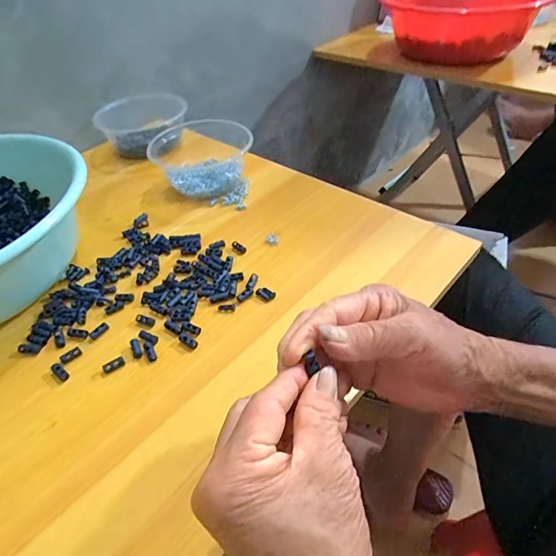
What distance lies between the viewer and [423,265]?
44.7cm

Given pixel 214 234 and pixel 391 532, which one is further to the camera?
pixel 391 532

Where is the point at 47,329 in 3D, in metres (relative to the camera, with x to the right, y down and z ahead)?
(-0.222, 0.049, 0.392)

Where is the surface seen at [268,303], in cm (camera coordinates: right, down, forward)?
(-0.9, 2.5, 40.2)

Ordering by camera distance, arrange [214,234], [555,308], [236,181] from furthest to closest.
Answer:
[555,308]
[236,181]
[214,234]

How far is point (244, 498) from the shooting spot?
0.561ft

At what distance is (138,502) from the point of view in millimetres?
281

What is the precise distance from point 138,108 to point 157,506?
601 millimetres

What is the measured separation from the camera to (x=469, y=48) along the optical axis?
0.84 m

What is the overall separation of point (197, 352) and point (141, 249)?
0.557ft

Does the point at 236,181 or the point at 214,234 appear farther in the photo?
the point at 236,181

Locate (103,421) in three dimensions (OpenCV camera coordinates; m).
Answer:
(-0.139, 0.115, 0.325)

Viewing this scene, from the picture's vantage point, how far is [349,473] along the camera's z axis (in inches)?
7.31

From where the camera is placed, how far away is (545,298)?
103.9 centimetres

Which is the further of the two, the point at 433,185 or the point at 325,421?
the point at 433,185

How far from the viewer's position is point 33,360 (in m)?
0.37

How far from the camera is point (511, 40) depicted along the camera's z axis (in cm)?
81.5

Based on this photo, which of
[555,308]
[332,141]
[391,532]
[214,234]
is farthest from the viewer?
[332,141]

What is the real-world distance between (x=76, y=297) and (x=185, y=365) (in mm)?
152

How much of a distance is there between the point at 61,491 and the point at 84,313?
0.17 m

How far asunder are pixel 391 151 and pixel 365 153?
0.439ft

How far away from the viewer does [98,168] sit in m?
0.62

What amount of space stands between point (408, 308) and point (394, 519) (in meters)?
0.59
